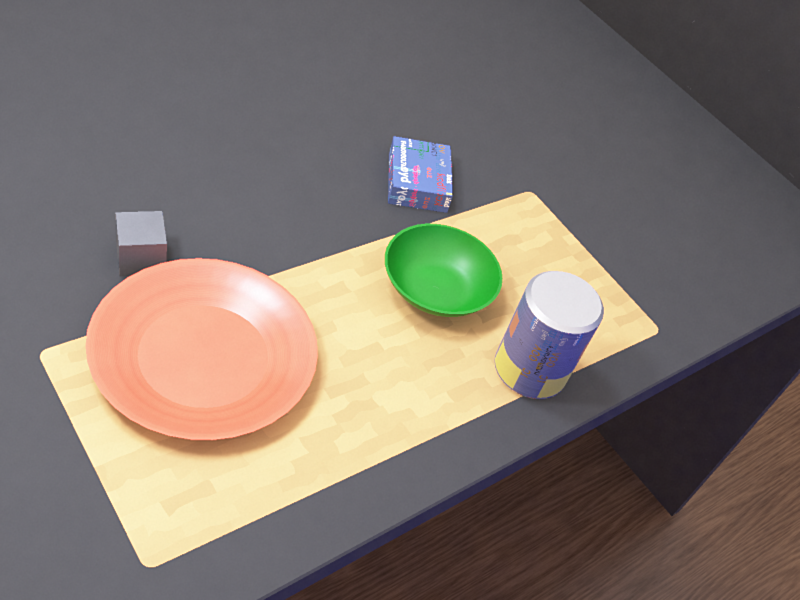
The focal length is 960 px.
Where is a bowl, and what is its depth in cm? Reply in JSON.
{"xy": [442, 270], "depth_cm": 100.4}
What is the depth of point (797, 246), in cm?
116.0
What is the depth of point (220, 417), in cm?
82.6
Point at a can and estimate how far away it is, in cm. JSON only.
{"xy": [548, 334], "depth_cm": 84.9}
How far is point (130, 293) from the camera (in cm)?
88.3
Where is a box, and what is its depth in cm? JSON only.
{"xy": [420, 175], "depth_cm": 106.0}
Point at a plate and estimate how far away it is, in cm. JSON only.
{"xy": [201, 349], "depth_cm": 87.5}
